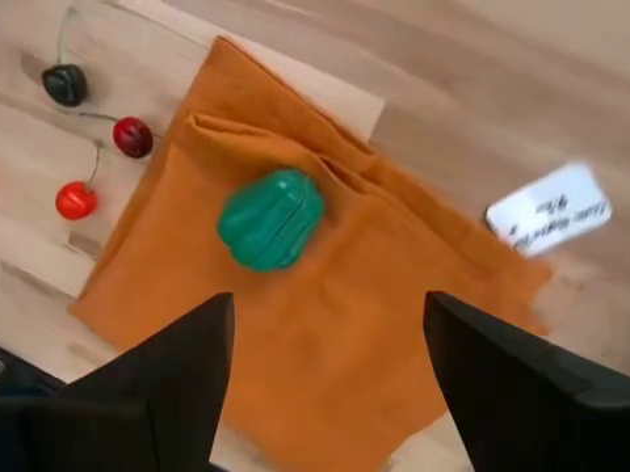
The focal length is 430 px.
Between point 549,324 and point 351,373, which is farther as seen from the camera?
point 351,373

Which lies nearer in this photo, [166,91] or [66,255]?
[166,91]

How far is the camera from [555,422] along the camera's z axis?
0.062 meters

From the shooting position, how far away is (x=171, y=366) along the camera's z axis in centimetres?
6.6

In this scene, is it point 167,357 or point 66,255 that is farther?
point 66,255

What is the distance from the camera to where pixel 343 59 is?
0.215 meters

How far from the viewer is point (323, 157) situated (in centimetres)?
22.1

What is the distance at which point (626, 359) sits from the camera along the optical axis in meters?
0.248

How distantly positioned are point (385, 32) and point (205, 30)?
0.095 metres

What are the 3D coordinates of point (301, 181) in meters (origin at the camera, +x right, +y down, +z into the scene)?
(-0.007, -0.027, 0.213)

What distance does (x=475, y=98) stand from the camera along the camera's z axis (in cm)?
21.0

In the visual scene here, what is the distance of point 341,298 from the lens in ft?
0.854

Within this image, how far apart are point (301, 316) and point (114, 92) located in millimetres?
178

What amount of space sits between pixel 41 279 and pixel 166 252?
0.422 feet

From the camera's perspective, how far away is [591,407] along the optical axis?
5.6 centimetres

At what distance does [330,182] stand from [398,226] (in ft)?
0.145

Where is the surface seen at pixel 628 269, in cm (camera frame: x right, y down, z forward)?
(16.4, 1.8, 23.0)

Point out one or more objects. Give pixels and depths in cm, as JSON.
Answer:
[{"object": "orange cloth", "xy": [313, 327], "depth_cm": 27.2}, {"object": "white label card", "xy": [549, 209], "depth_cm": 22.2}]
